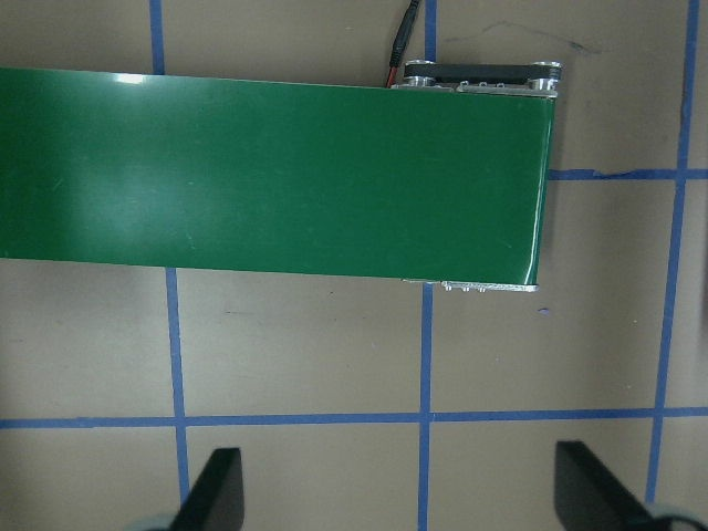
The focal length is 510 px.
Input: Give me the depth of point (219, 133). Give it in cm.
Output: That's 40.1 cm.
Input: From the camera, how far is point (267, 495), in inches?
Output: Close to 20.8 in.
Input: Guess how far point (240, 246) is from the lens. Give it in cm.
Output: It's 41.1 cm away.
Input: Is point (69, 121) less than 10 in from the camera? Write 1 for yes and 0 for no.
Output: 0
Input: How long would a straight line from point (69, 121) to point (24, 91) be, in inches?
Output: My estimate is 1.6 in.
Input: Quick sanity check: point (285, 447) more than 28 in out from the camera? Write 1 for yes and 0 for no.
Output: 0
